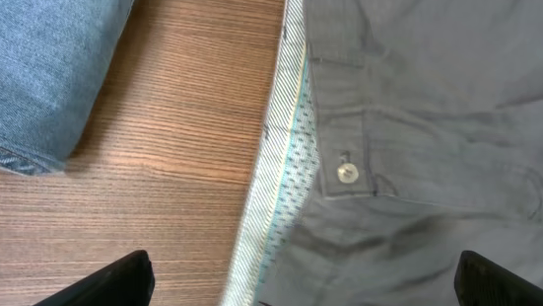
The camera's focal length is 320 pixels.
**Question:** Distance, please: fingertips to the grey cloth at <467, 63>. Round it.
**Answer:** 25 cm

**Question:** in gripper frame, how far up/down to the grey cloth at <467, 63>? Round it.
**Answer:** up 2 cm

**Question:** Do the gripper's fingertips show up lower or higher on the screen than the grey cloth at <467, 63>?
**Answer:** lower

